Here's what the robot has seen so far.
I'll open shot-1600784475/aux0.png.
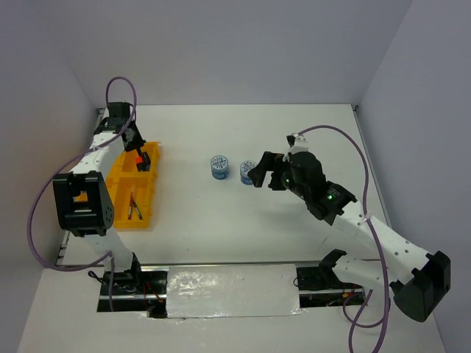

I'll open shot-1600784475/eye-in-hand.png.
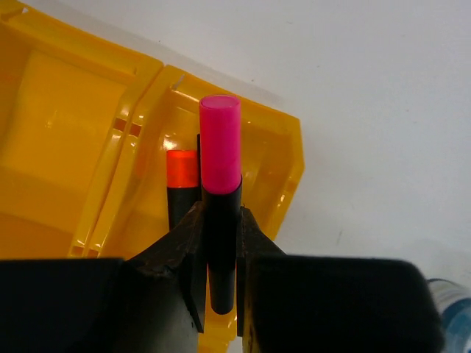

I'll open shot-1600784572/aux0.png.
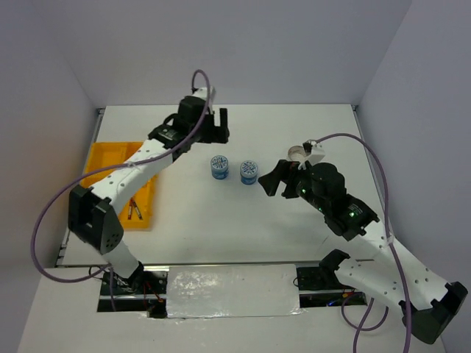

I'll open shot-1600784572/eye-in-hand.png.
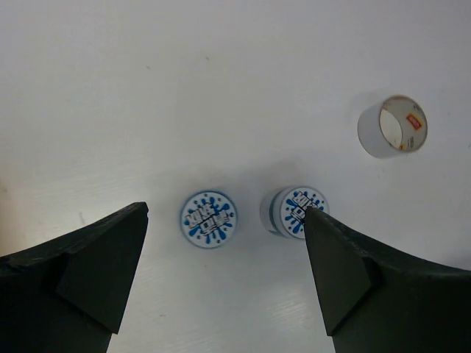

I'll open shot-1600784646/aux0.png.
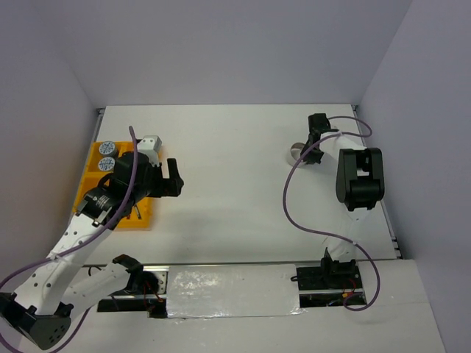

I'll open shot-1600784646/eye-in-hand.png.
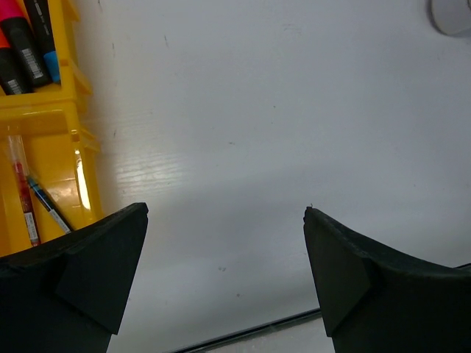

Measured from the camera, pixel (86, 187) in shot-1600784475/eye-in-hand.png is 258 millimeters away.
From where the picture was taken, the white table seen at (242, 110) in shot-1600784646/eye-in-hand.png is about 379 millimeters away.
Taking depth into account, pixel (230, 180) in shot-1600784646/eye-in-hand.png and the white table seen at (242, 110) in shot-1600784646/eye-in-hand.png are 92 millimeters apart.
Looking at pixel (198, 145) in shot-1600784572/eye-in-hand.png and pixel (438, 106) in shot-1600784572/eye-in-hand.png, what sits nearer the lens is pixel (198, 145) in shot-1600784572/eye-in-hand.png.
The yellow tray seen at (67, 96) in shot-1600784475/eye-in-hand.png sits 246 millimeters from the camera.
